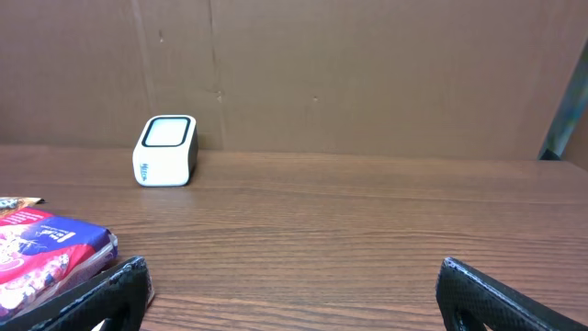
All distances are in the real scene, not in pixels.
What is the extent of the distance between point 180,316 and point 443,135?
22.43 inches

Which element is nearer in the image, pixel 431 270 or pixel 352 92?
pixel 431 270

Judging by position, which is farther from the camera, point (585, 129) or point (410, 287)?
point (585, 129)

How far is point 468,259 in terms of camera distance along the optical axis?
0.358m

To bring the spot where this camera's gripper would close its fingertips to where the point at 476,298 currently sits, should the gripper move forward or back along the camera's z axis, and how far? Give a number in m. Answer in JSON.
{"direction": "back", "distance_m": 0.020}

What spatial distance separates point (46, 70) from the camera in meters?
0.597

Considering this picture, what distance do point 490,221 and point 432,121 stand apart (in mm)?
240

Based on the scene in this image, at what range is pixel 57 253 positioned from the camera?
0.904ft

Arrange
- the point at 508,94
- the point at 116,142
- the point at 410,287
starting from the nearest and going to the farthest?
1. the point at 410,287
2. the point at 508,94
3. the point at 116,142

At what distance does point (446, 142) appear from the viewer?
617 millimetres

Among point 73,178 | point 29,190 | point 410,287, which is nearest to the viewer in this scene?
point 410,287

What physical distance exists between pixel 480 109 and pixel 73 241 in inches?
26.90

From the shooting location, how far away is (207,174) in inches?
21.58

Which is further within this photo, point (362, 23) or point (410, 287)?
point (362, 23)

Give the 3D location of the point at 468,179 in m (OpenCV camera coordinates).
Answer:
(0.324, 0.028, 0.543)

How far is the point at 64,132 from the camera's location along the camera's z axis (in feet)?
2.150

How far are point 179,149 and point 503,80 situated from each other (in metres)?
0.605

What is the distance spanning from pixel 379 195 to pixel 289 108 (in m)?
0.250

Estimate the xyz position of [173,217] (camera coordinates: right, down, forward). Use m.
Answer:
(-0.170, 0.076, 0.428)

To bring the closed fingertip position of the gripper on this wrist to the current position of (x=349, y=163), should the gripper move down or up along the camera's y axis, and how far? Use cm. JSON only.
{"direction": "up", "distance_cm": 3.7}

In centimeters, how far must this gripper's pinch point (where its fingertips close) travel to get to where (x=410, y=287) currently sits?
27.7

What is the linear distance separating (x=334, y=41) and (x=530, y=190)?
43.0cm

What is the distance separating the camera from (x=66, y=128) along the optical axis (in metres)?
0.649

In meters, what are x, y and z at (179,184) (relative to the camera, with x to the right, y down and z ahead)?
(-0.189, 0.034, 0.503)

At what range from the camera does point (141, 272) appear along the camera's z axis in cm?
9.1

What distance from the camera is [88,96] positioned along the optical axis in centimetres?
61.6

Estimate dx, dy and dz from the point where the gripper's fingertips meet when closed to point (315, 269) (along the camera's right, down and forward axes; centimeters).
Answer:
(2.8, 8.5, 24.5)
